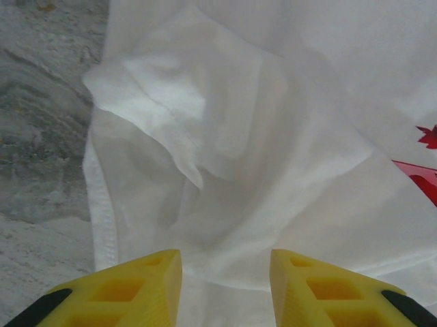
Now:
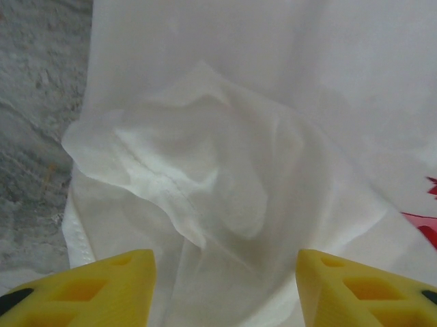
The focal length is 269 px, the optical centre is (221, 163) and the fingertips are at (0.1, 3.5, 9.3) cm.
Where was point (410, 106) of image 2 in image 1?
[396, 58]
